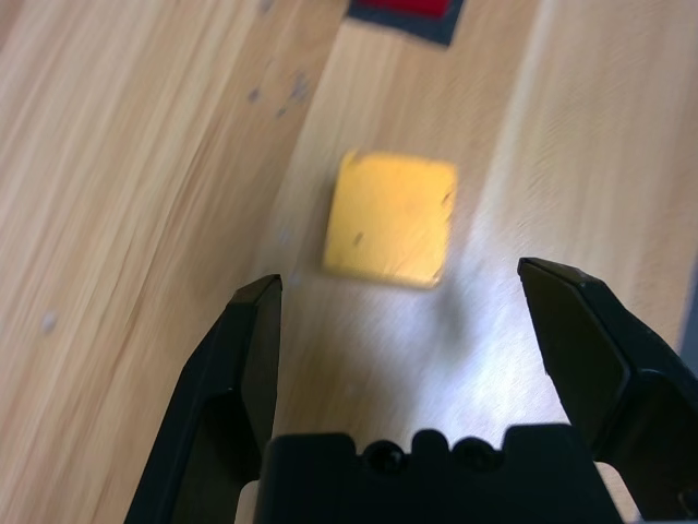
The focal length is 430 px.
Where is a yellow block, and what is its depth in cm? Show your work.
Position in the image: (388, 226)
Endpoints: (380, 279), (401, 156)
Size in the image = √((401 − 380)² + (279 − 156)²) = 125 px
Real size ≈ 4.2 cm
Depth = focal length × real size ÷ size in the image = 430 × 4.2 ÷ 125 = 14.4 cm
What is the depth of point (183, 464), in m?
0.065
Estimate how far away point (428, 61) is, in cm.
19.0
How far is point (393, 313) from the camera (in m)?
0.179
